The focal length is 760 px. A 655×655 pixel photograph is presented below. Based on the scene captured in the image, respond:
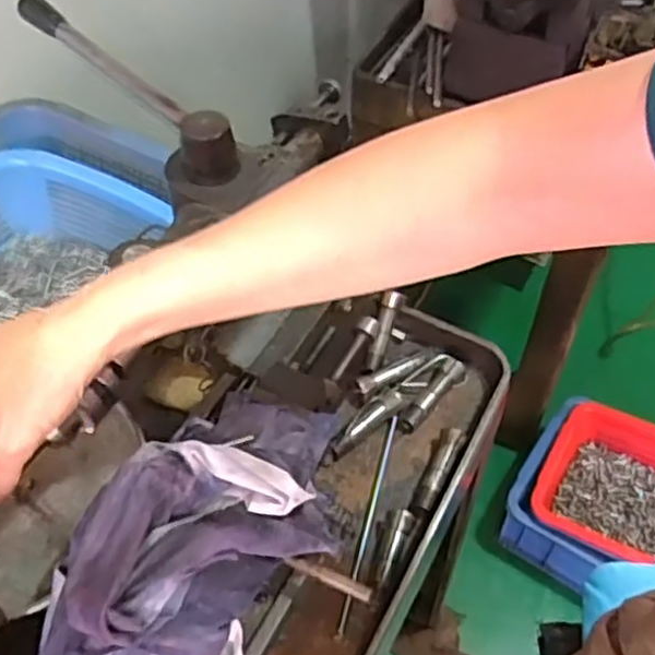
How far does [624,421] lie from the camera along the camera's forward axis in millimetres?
1222

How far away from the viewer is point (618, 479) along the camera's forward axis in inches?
48.49

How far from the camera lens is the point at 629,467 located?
124.5cm

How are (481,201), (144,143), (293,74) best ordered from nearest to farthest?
(481,201) → (144,143) → (293,74)

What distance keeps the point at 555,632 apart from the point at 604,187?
1.308 feet

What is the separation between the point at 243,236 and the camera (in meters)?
0.346

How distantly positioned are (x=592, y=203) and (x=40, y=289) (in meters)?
0.526

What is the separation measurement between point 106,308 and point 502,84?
67.0 cm

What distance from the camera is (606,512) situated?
3.924ft

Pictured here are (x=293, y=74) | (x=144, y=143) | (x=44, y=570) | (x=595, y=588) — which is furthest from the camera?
(x=293, y=74)

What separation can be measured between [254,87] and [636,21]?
0.524m

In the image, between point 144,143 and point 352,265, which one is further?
point 144,143

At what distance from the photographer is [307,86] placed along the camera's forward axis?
1.207 m

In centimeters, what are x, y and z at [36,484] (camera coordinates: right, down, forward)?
(-16.5, 9.0, 44.6)

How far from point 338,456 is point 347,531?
6.7 cm

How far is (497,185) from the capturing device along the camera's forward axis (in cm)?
32.5

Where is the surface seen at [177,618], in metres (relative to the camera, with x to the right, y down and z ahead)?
(-0.066, 0.130, 0.344)

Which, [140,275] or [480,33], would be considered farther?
[480,33]

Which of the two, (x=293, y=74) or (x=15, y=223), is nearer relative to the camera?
(x=15, y=223)

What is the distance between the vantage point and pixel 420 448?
66.0 cm

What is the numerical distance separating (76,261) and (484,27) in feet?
1.678

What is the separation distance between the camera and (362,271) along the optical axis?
356mm

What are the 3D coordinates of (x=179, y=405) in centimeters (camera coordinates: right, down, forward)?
(-9.9, 5.3, 52.5)
